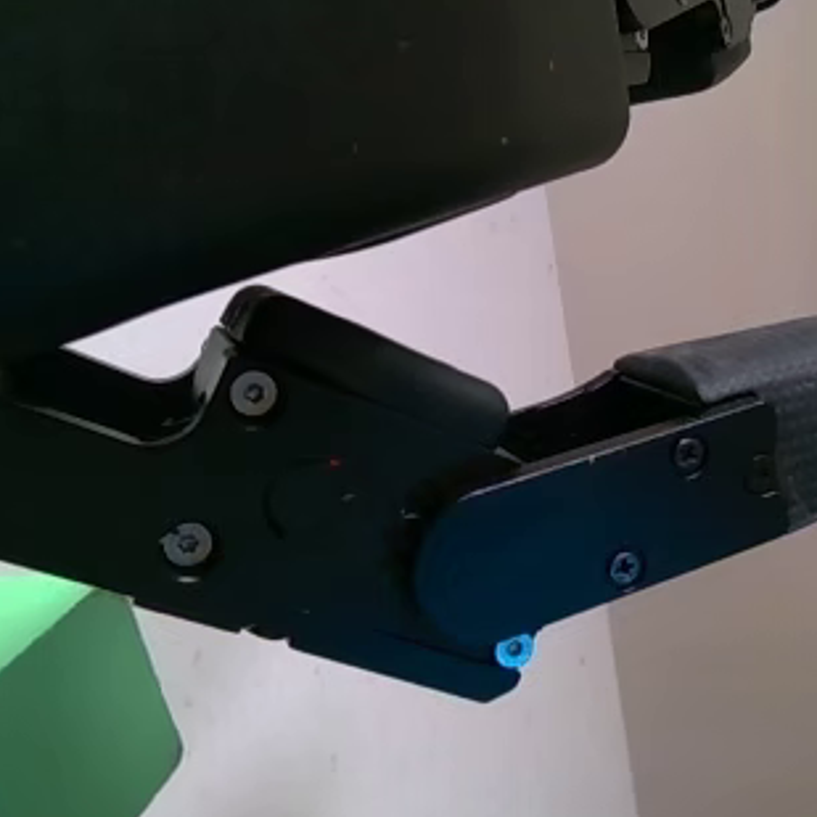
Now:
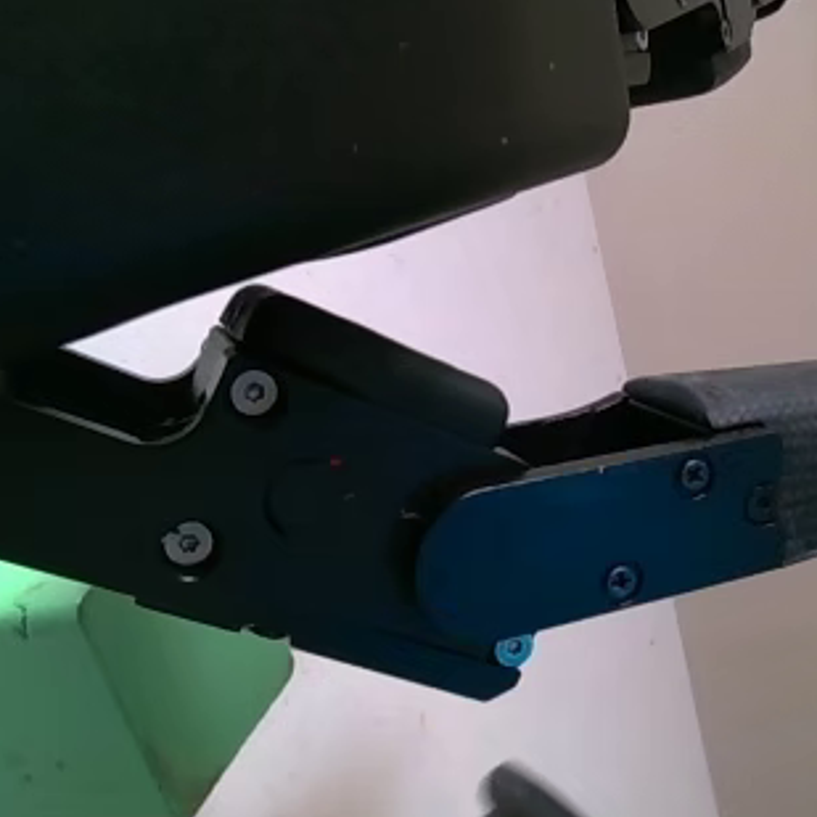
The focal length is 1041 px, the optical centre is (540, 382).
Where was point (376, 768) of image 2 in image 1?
[281, 813]
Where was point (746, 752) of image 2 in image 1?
[670, 773]
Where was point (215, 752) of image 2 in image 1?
out of view
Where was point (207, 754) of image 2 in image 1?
out of view
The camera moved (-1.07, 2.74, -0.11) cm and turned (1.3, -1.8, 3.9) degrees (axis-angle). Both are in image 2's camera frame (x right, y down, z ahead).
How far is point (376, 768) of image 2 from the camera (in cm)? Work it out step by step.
Same point in image 1: (281, 813)
Lens distortion: small
Without the rotation = (281, 813) rotated by (-1.3, 1.8, -3.9) degrees = (344, 853)
Shift in y = 853 − 768 = 85 px
Pixels from centre = 853 − 382 = 471 px
Depth = (focal length × move down − pixels from centre × move ahead) ÷ shift = (1041 × 2.74 − 471 × (-0.11)) ÷ 85 = (2852.34 − (-51.81)) ÷ 85 = 2904.15 ÷ 85 = 34.2 cm
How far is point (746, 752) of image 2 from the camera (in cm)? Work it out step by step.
Same point in image 1: (670, 773)
Lens distortion: small
Without the rotation = (670, 773) rotated by (-1.3, 1.8, -3.9) degrees = (732, 791)
Shift in y = 791 − 752 = 39 px
Pixels from centre = 791 − 382 = 409 px
Depth = (focal length × move down − pixels from centre × move ahead) ÷ shift = (1041 × 2.74 − 409 × (-0.11)) ÷ 39 = (2852.34 − (-44.99)) ÷ 39 = 2897.33 ÷ 39 = 74.3 cm
